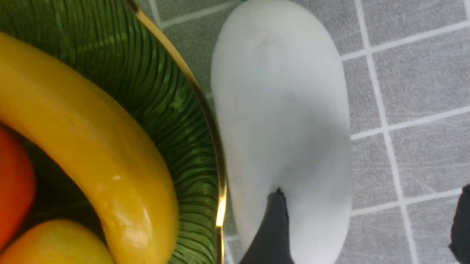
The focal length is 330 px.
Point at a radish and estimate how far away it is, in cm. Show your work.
Pixel: (283, 103)
Opposite edges: (220, 135), (349, 128)
Size in the image = √((349 − 220)² + (135 − 128)²) = 129 px
Physical size ≈ 5.5 cm
Distance = focal length × physical size ÷ size in the image = 330 × 5.5 ÷ 129 = 14.1 cm
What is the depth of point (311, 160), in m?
0.135
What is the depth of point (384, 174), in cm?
17.9
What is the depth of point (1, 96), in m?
0.142
